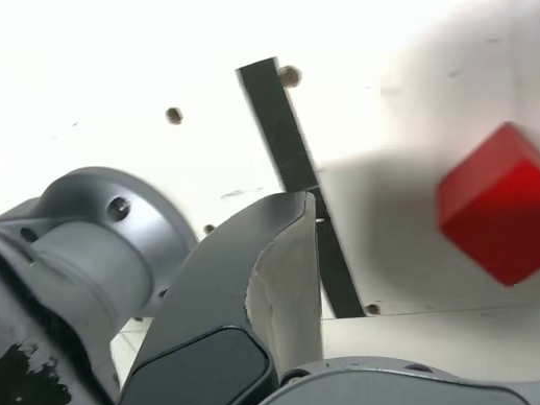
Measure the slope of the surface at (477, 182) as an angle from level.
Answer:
89°
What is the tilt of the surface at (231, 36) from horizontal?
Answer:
0°
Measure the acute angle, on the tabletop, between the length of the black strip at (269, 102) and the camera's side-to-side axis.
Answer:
67°
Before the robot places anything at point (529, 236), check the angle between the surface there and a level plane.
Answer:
1°
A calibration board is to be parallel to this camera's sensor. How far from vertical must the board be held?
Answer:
56°
